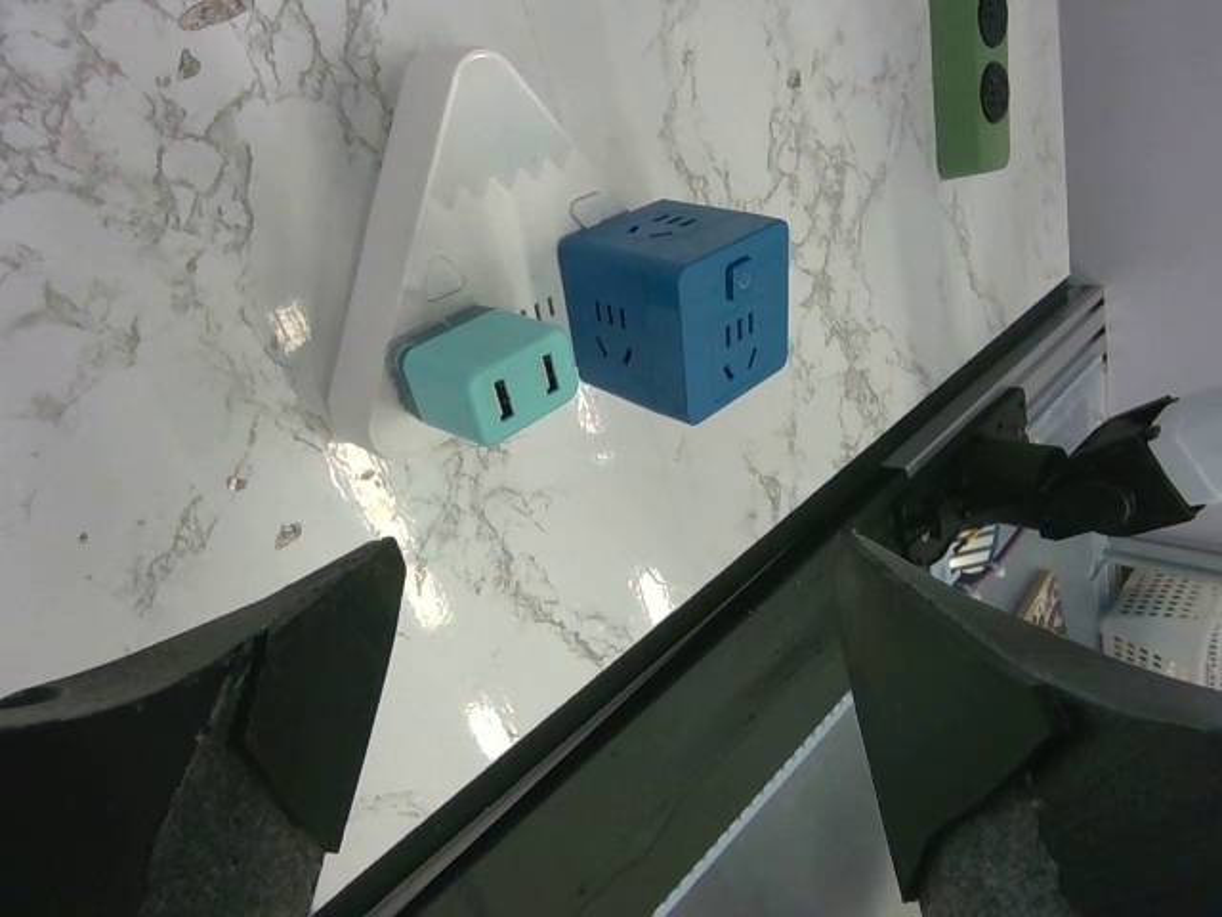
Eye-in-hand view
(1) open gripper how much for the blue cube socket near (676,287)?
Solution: 8.1 centimeters
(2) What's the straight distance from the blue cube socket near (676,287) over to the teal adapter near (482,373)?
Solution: 6.9 centimeters
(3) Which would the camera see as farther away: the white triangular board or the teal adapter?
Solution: the white triangular board
